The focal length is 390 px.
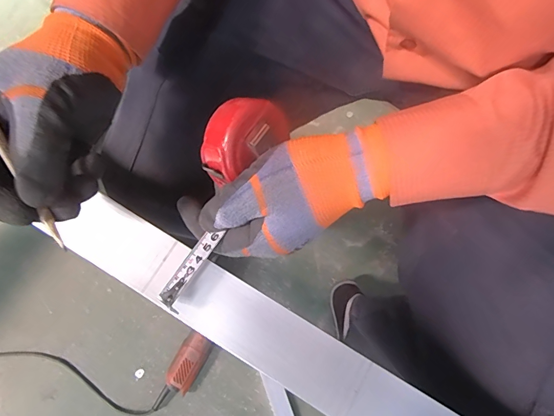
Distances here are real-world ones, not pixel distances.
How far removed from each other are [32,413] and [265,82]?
0.934 m

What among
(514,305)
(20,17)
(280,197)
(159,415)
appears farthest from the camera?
(20,17)

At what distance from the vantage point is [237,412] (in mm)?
882

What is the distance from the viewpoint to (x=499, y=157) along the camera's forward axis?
0.774 ft

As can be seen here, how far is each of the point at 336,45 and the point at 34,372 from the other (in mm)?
957

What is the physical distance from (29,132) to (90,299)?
0.823 metres

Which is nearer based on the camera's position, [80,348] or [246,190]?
[246,190]

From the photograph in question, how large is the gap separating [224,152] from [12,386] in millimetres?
950

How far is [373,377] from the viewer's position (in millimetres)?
289

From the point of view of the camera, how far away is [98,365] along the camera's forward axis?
34.84 inches

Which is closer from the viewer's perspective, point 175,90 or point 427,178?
point 427,178

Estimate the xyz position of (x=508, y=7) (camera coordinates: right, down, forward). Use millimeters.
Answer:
(124, -108, 217)

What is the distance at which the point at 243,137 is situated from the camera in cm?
26.1

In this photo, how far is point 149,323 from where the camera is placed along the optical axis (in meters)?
0.907

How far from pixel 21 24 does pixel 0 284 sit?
2.514ft

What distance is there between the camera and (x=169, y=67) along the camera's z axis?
350 mm

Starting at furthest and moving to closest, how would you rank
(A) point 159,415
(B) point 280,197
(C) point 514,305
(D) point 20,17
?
(D) point 20,17, (A) point 159,415, (C) point 514,305, (B) point 280,197

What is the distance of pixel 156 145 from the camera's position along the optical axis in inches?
14.82

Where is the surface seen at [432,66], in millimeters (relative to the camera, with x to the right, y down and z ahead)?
(122, -112, 316)

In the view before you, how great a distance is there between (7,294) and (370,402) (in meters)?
0.971

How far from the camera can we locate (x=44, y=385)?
0.865 m

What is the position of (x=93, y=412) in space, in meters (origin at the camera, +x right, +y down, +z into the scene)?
(-0.413, 0.460, 0.853)

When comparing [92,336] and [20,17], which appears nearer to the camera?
[92,336]
